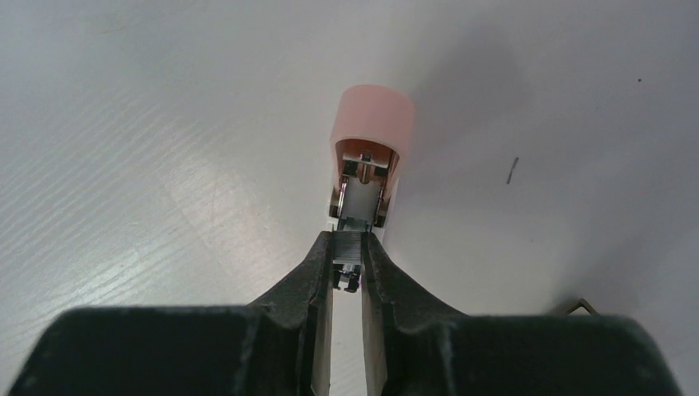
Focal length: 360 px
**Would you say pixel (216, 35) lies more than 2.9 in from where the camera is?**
Yes

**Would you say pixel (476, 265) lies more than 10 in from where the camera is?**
No

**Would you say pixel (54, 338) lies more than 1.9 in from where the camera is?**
No

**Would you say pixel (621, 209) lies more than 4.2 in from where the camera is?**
Yes

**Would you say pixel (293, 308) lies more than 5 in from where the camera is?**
No

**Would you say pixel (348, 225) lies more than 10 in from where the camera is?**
No

